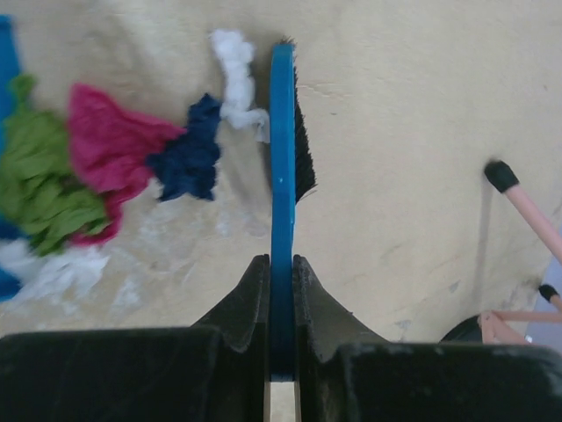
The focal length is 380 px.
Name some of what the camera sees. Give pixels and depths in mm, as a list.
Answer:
- blue brush [283, 158]: 130 mm

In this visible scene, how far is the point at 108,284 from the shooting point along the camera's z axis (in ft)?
0.735

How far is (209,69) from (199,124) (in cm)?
2.8

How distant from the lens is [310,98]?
0.224 m

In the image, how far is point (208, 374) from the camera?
0.032 metres

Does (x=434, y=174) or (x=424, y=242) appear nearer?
(x=434, y=174)

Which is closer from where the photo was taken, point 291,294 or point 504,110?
point 291,294

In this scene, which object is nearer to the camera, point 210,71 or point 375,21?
point 210,71

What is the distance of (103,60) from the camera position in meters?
0.169

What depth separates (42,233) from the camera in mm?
177

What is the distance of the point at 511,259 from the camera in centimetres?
45.1

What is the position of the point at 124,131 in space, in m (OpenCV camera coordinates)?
(-0.071, -0.036, 0.174)

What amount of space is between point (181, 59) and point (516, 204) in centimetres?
29.0

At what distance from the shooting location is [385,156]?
0.274 meters

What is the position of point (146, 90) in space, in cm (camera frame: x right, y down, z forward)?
(-6.4, -5.7, 18.3)

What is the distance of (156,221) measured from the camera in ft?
0.717

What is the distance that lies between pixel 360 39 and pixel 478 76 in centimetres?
11.4

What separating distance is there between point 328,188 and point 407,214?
9.1 centimetres
